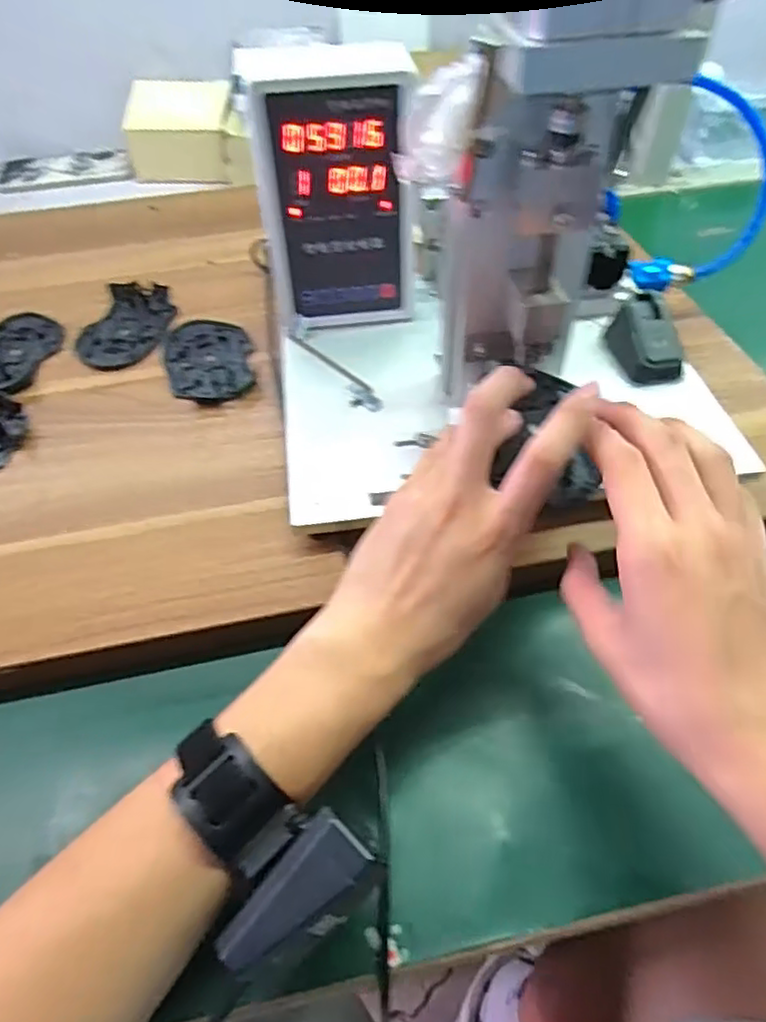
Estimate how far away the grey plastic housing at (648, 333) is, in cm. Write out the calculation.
Edges: (643, 292), (643, 386)
Physical span ≈ 6.8 cm
Span in pixels = 386 - 292 = 94 px
Focal length ≈ 660 px
Depth = focal length · physical span / span in pixels = 660 · 6.8 / 94 = 47.7 cm
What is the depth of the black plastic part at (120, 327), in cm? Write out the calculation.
Edges: (154, 283), (99, 371)
Physical span ≈ 9.1 cm
Span in pixels = √((154 - 99)² + (371 - 283)²) = 104 px
Depth = focal length · physical span / span in pixels = 660 · 9.1 / 104 = 57.8 cm
